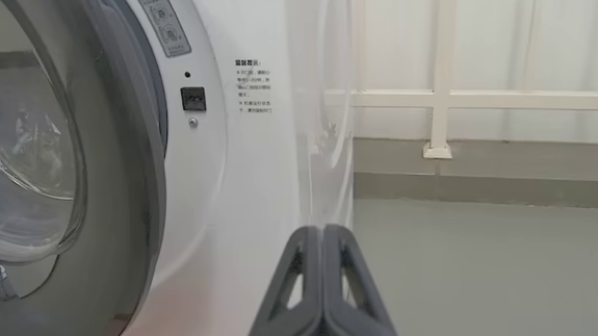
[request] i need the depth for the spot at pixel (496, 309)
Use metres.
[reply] Close to 0.827 metres.
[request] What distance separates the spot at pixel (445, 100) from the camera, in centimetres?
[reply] Maybe 115.0 centimetres.
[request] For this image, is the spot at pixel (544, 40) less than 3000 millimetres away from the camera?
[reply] yes
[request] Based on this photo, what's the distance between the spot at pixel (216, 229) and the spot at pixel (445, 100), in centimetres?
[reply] Estimated: 81.4 centimetres.
